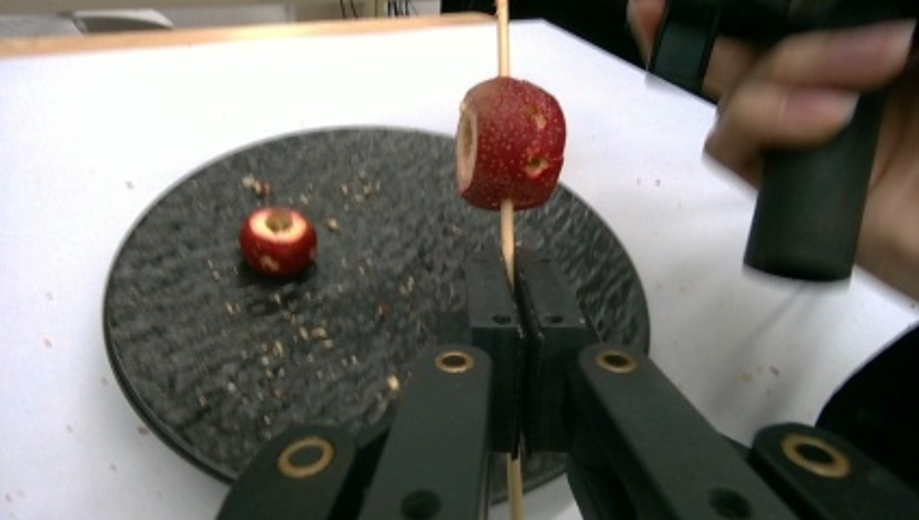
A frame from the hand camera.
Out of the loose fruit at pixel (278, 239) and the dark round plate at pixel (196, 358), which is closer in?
The dark round plate, I think.
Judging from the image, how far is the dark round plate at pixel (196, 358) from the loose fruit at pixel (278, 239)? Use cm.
Roughly 5.3 centimeters.
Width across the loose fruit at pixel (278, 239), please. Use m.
Somewhere near 0.028 meters.
